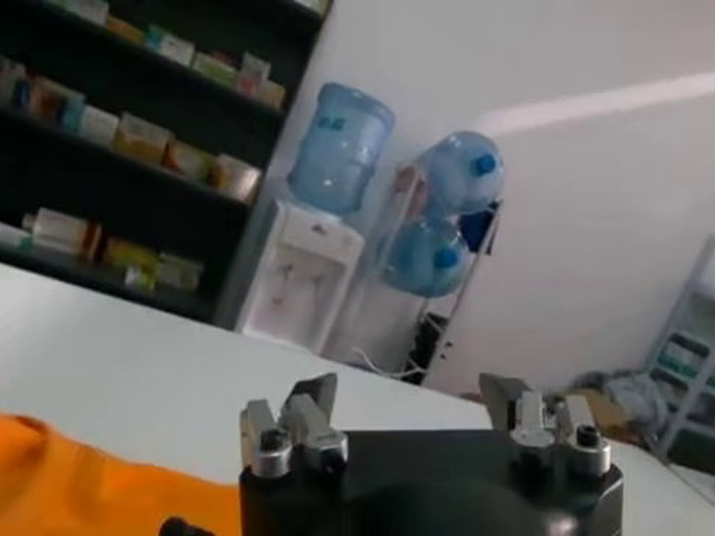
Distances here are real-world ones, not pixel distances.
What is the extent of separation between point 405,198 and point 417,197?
0.060 metres

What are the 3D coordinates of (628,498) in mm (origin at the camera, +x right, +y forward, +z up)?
(339, 572, -289)

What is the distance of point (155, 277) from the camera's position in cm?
164.2

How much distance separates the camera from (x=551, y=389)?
228.0cm

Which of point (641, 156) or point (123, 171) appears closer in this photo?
point (123, 171)

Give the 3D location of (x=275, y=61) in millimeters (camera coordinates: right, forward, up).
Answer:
(-275, 1664, 701)

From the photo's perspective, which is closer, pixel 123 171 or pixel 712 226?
pixel 123 171

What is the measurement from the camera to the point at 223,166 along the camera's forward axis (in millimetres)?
1568

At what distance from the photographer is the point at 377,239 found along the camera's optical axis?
5.967 ft

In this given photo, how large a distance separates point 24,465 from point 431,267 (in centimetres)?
135.2

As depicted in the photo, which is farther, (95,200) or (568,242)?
(568,242)

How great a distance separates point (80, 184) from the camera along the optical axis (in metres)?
1.643

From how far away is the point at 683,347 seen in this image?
92.27 inches

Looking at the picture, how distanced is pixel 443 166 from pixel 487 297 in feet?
2.545

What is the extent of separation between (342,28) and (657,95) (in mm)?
1388

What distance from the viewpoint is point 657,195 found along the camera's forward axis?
213.9 centimetres

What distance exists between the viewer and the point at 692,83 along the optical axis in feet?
6.635
